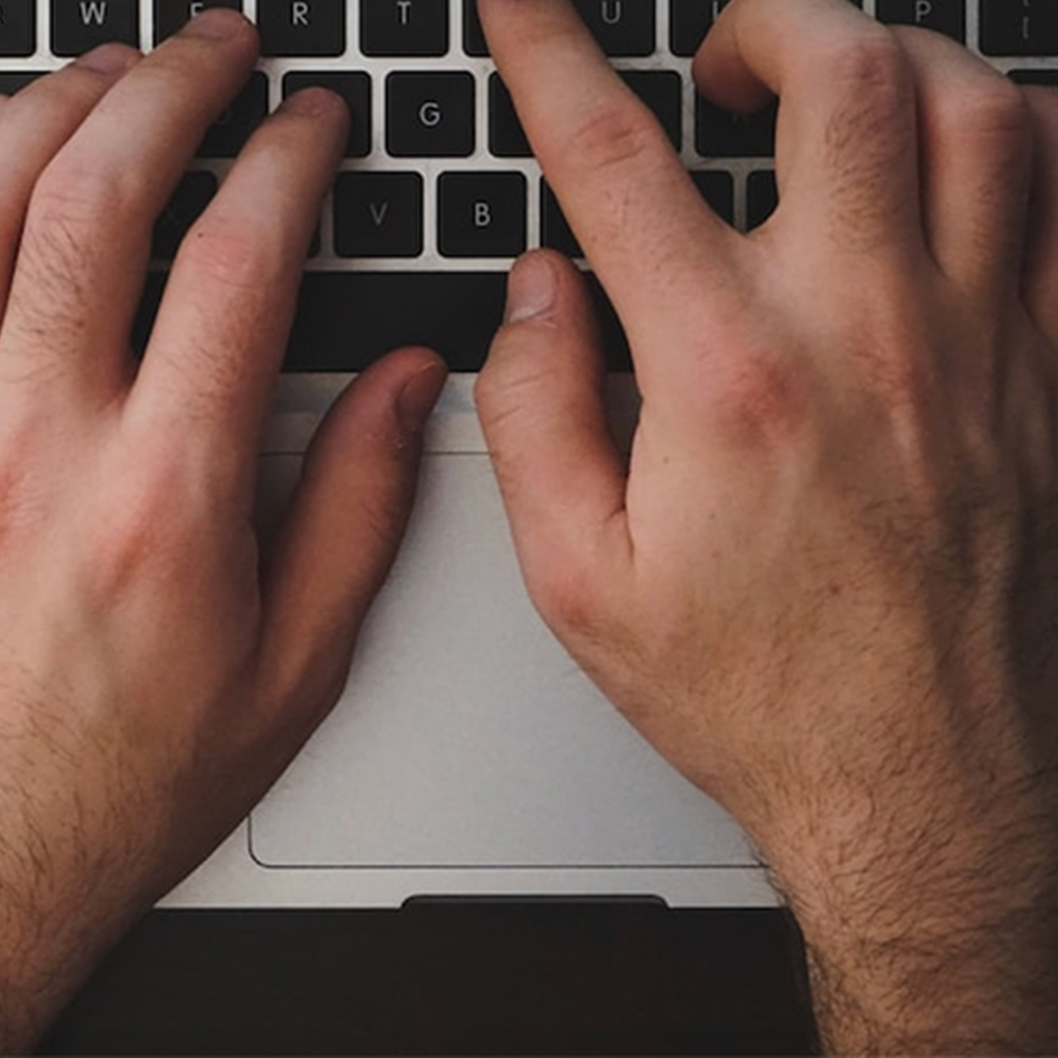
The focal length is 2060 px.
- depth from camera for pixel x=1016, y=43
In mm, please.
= 379
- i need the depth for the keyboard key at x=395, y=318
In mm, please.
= 376
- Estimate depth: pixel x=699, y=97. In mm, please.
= 377
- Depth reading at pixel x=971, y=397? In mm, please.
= 371
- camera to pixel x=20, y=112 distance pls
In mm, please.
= 369
